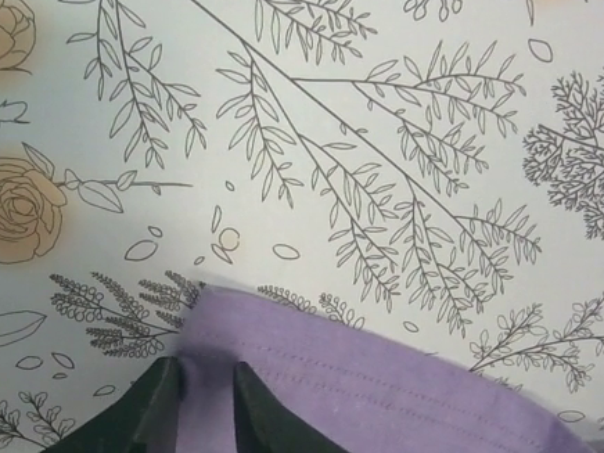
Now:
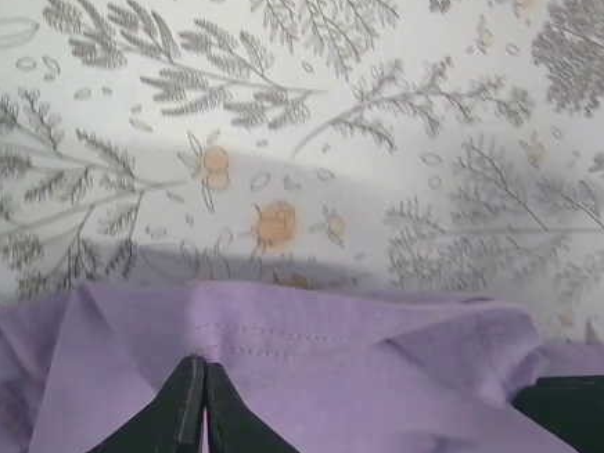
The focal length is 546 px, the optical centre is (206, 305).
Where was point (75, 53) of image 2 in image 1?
[95, 344]
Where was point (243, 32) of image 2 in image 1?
[324, 295]
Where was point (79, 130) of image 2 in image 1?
hidden
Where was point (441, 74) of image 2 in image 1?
[595, 314]
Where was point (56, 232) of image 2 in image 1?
out of view
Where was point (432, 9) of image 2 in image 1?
[588, 233]
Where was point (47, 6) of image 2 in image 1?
[58, 292]
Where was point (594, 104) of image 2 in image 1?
out of view
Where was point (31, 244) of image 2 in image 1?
out of view
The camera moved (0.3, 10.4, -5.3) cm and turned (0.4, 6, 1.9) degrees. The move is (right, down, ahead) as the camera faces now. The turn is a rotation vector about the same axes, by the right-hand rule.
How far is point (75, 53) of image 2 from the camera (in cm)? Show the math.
Same point in image 1: (95, 344)
Lens distortion: small
Corrected for the turn = (95, 344) rotated by (-0.4, -6, -1.9) degrees = (35, 354)
Shift in y = 354 - 53 = 301 px
Pixels from centre = 354 - 305 = 49 px
Depth = (focal length · move down - pixels from centre · move ahead) / shift = (546 · 10.4 - 49 · (-5.3)) / 301 = (5678.4 - (-259.7)) / 301 = 5938.1 / 301 = 19.7 cm
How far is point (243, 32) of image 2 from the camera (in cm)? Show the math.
Same point in image 1: (324, 295)
Lens distortion: small
Corrected for the turn = (324, 295) rotated by (-0.4, -6, -1.9) degrees = (265, 296)
Shift in y = 296 - 32 = 264 px
Pixels from centre = 296 - 305 = -9 px
Depth = (focal length · move down - pixels from centre · move ahead) / shift = (546 · 10.4 - (-9) · (-5.3)) / 264 = (5678.4 - 47.7) / 264 = 5630.7 / 264 = 21.3 cm
